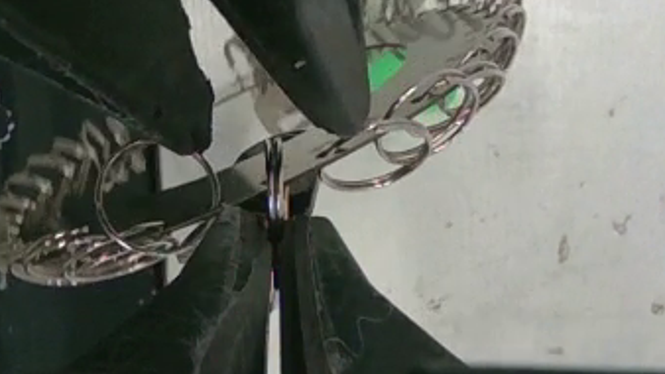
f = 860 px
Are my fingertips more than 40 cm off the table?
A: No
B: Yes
A
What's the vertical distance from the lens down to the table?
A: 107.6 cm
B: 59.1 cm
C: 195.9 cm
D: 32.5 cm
D
